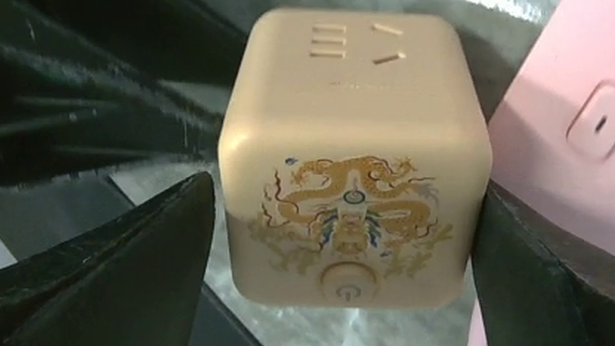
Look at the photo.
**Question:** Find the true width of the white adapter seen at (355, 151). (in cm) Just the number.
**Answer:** 5.5

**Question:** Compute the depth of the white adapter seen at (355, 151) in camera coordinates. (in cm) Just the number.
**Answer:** 11.6

